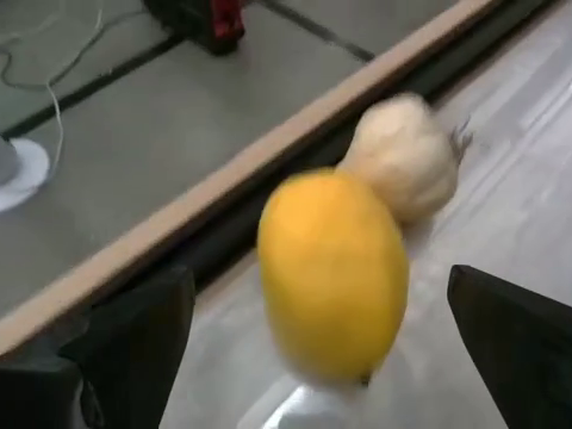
When a scanner sweeps this picture from top to bottom, does it reach the yellow fruit near (x=334, y=262) earlier than the whitish bulb?
[A] no
[B] yes
[A]
If this photo were flipped top-to-bottom, on which side of centre would the whitish bulb be: right or left?
[A] right
[B] left
[A]
